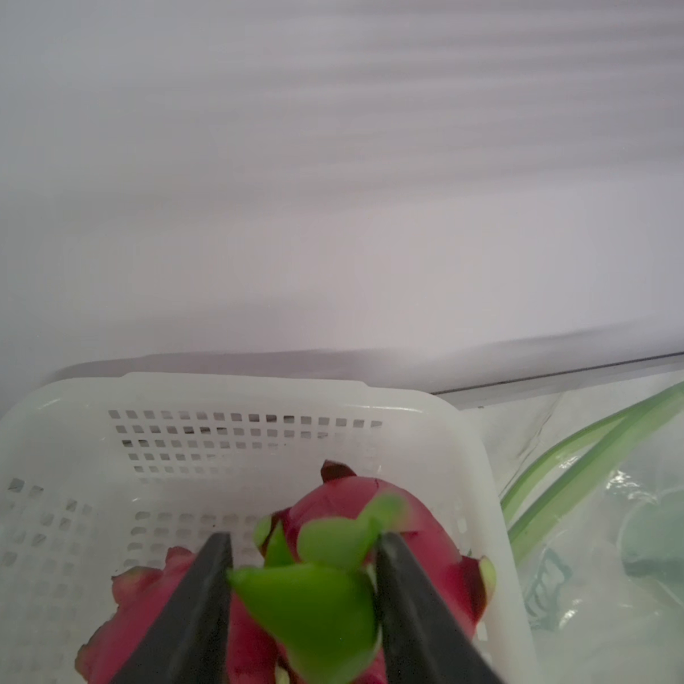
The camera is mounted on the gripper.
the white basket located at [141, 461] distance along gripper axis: 0.131 m
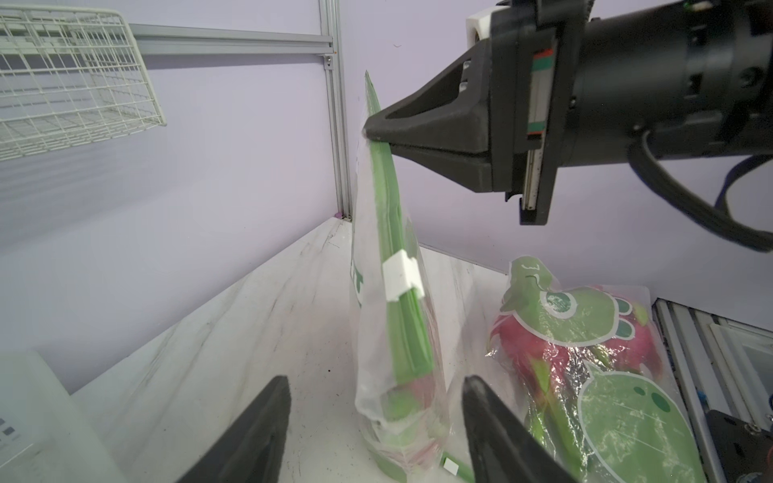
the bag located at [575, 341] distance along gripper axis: 0.178 m
